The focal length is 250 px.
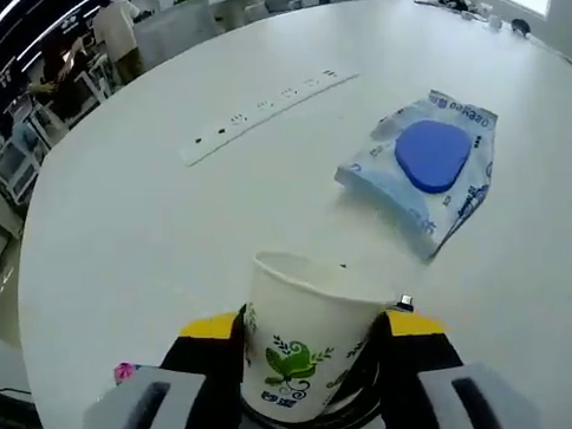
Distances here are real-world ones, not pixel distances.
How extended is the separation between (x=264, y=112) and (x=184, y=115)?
14.6cm

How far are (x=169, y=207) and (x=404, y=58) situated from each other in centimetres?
46.1

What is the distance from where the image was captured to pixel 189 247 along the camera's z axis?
21.9 centimetres

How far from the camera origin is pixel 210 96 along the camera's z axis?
378 mm

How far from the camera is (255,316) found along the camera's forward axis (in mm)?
99

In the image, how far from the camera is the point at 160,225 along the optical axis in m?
0.24

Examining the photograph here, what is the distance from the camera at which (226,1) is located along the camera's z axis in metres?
2.27

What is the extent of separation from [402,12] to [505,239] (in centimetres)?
91.6

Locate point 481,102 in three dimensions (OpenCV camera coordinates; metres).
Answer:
(0.294, -0.171, 0.263)

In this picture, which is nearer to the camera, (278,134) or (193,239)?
(193,239)

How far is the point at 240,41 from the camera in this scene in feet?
1.81

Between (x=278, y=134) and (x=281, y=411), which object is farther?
(x=278, y=134)

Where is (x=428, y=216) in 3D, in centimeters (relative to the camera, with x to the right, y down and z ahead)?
(11.5, 0.3, 18.0)

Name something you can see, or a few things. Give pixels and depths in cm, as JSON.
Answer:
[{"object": "blue-lidded wet wipes pack", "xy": [428, 161], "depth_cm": 20.3}, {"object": "white power strip", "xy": [268, 111], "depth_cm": 31.3}, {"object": "white paper cup", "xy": [306, 338], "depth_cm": 8.8}]

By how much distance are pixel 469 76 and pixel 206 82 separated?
0.50 meters

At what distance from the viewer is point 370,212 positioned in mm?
203

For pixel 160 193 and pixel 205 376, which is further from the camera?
pixel 160 193

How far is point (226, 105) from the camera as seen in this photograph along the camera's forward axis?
1.139 feet
